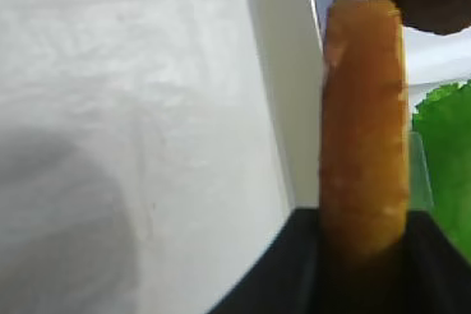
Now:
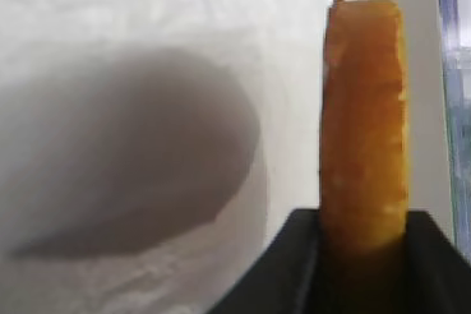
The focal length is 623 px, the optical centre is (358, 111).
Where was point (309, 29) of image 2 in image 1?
[189, 72]
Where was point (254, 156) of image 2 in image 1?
[134, 195]
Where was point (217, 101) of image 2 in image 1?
[87, 145]
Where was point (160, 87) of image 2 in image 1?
[21, 136]
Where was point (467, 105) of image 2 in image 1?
hidden
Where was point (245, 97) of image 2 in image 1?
[119, 140]
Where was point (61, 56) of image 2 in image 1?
out of view
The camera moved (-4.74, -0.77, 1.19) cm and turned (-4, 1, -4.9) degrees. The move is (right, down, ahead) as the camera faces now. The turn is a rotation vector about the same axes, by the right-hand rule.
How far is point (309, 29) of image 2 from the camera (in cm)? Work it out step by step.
Same point in image 1: (189, 72)
Lens distortion: small
Without the rotation = (189, 72) rotated by (4, -1, 4.9) degrees = (182, 13)
Parallax in x = 182 - 309 = -127 px
Pixels from centre = 182 - 358 = -176 px
Depth = (focal length · move right - pixels from centre · move ahead) / parallax = (623 · (-4.74) - (-176) · 1.19) / (-127) = (-2953.02 - (-209.44)) / (-127) = -2743.58 / (-127) = 21.6 cm
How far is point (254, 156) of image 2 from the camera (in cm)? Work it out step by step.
Same point in image 1: (134, 195)
Lens distortion: small
Without the rotation = (134, 195) rotated by (4, -1, 4.9) degrees = (118, 132)
Parallax in x = 118 - 254 = -136 px
Pixels from centre = 118 - 358 = -240 px
Depth = (focal length · move right - pixels from centre · move ahead) / parallax = (623 · (-4.74) - (-240) · 1.19) / (-136) = (-2953.02 - (-285.6)) / (-136) = -2667.42 / (-136) = 19.6 cm
